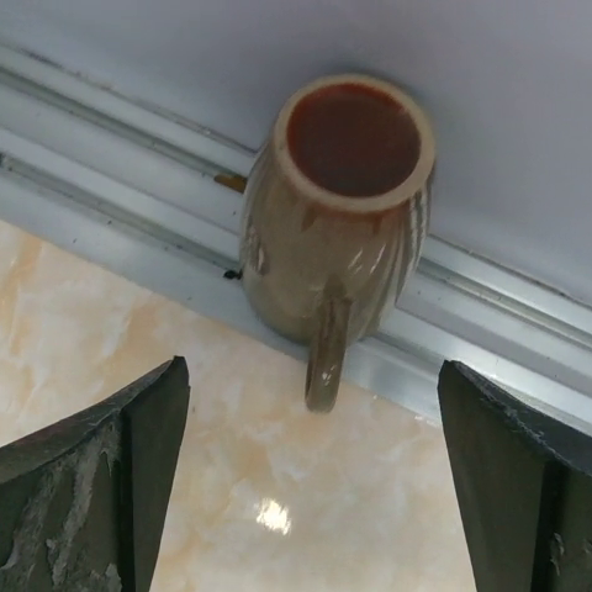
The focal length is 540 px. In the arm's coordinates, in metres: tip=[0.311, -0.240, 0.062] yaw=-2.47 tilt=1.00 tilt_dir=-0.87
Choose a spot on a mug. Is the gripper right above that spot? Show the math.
Mug: pixel (337, 190)
Going straight down, the gripper lands at: (317, 372)
Error right in the image ≈ 0.006 m
Error up in the image ≈ 0.048 m
Image right, in the arm's axes = (cos(yaw), sin(yaw)) = (cos(-2.47), sin(-2.47)) = (-0.783, -0.622)
Image up, in the arm's axes = (-sin(yaw), cos(yaw)) = (0.622, -0.783)
Move = error right · image right + error up · image up = 0.006 · (-0.783, -0.622) + 0.048 · (0.622, -0.783) = (0.025, -0.041) m
New position = tip + move = (0.311, -0.240) + (0.025, -0.041) = (0.336, -0.281) m
Distance to move = √(0.025² + (-0.041)²) = 0.048 m
Lined up (within 0.02 m)? 0.048 ≥ 0.02, so no
